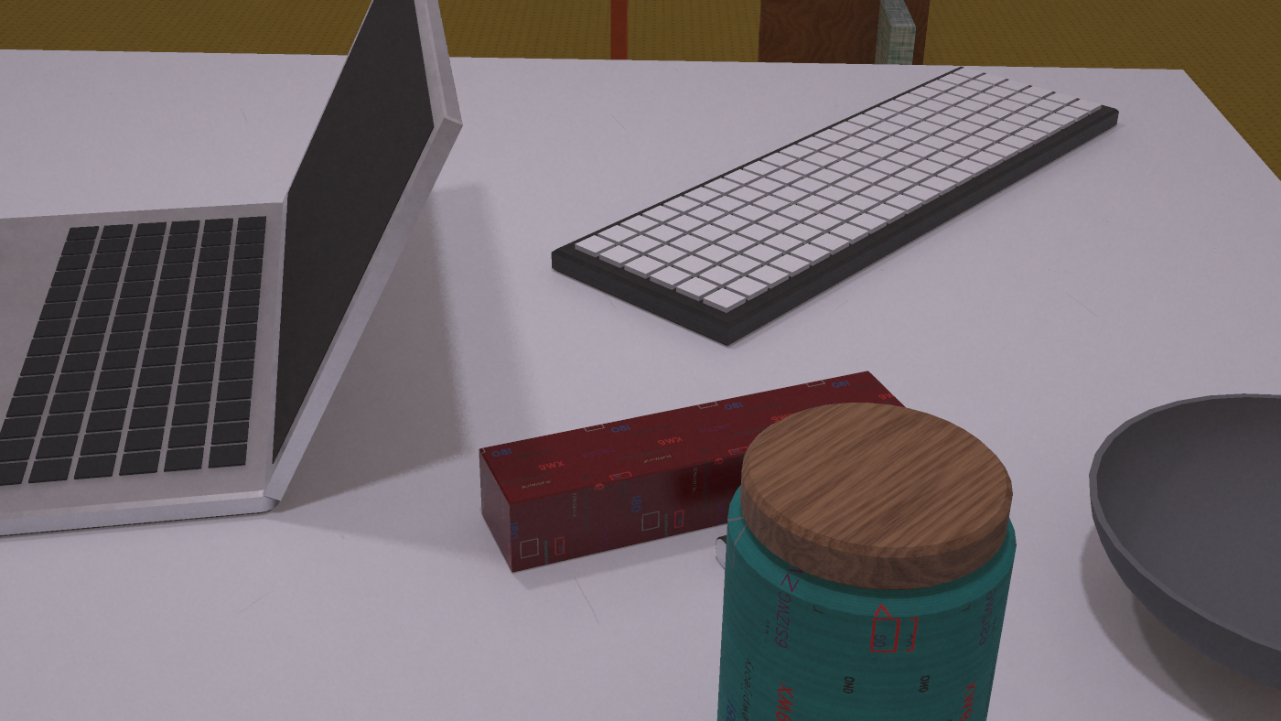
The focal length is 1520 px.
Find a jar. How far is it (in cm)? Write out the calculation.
Position in the image: (865, 570)
Opposite edges: (726, 558), (1011, 573)
Size in the image = sqrt((1011 - 726)**2 + (573 - 558)**2) = 285 px
Real size ~ 8.3 cm
Distance from the camera = focal length * real size / size in the image = 1520 * 8.3 / 285 = 44.3 cm
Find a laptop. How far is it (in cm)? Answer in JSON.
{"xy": [214, 310], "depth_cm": 79.9}
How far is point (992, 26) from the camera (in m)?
3.79
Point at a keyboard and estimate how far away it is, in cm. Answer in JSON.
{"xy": [829, 202], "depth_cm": 91.8}
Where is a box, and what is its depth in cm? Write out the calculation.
Position in the image: (637, 473)
Opposite edges: (683, 408), (706, 527)
Size in the image = sqrt((706 - 683)**2 + (527 - 408)**2) = 121 px
Real size ~ 5.4 cm
Distance from the camera = focal length * real size / size in the image = 1520 * 5.4 / 121 = 67.8 cm
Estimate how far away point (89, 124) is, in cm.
105.5
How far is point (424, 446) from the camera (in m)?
0.71
